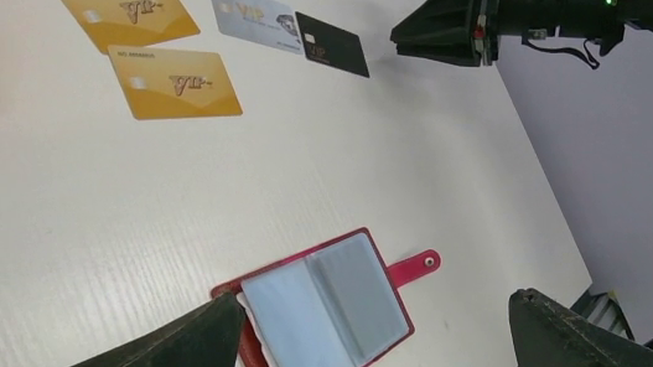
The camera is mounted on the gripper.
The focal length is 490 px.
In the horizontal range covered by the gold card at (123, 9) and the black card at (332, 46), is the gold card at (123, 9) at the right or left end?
left

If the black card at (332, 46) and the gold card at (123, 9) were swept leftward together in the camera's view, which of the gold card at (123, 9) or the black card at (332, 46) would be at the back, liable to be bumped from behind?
the black card

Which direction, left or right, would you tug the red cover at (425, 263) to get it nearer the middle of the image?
left

